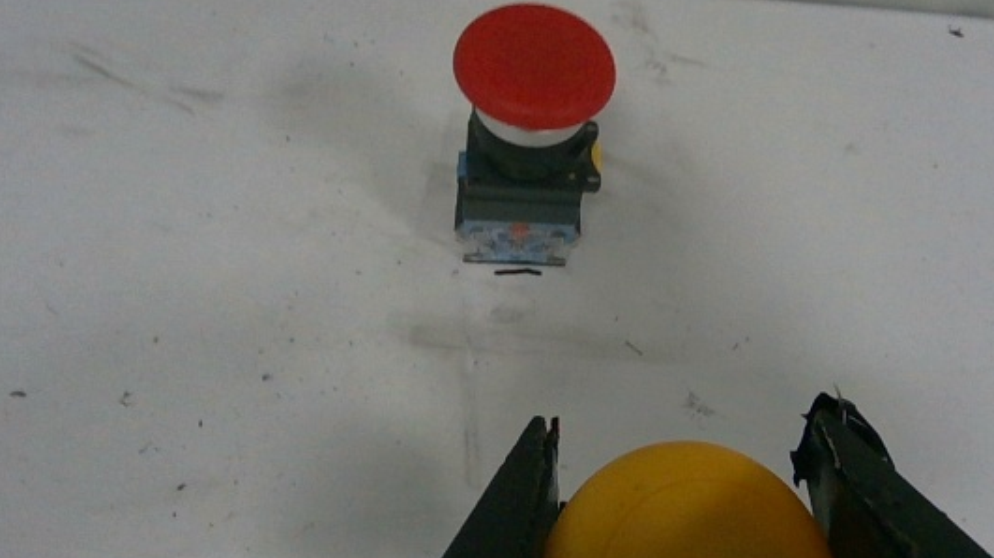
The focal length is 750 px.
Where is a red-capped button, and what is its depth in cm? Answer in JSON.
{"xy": [536, 70], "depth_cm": 17.3}
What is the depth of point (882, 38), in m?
0.310
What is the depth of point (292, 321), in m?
0.212
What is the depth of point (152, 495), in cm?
18.5
